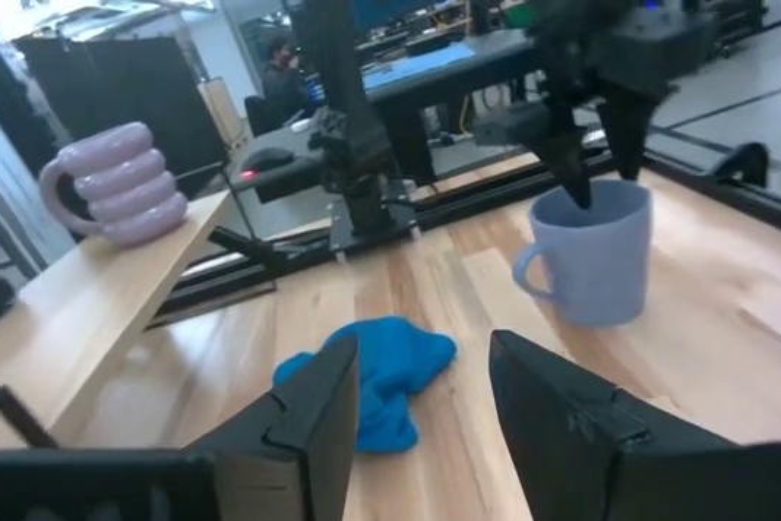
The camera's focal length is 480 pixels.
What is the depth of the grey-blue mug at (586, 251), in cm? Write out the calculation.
Real size ≈ 9.1 cm
Edge pixels: (525, 247), (648, 256)
Size in pixels = √((648 − 525)² + (256 − 247)²) = 123 px
Distance = focal length × real size ÷ size in pixels = 480 × 9.1 ÷ 123 = 35.5 cm
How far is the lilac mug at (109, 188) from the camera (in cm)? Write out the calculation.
Real size ≈ 10.5 cm
Edge pixels: (85, 140), (136, 243)
Size in pixels = √((136 − 85)² + (243 − 140)²) = 115 px
Distance = focal length × real size ÷ size in pixels = 480 × 10.5 ÷ 115 = 43.8 cm
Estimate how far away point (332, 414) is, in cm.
7.3
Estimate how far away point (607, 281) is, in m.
0.359
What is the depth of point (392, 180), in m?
0.797
